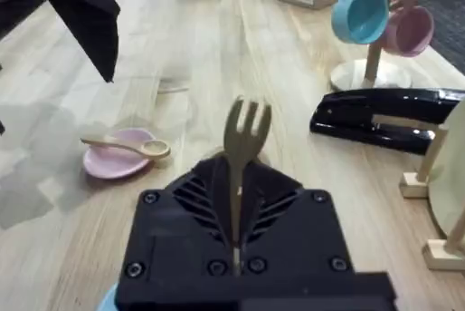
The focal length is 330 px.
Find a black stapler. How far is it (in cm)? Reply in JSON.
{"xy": [389, 118], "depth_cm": 32.4}
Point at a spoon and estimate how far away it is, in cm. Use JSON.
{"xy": [154, 150], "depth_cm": 34.7}
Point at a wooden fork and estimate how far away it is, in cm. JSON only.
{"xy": [244, 140], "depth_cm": 18.8}
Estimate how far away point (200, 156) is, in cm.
35.6
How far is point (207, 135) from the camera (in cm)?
38.2
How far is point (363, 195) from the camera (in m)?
0.296
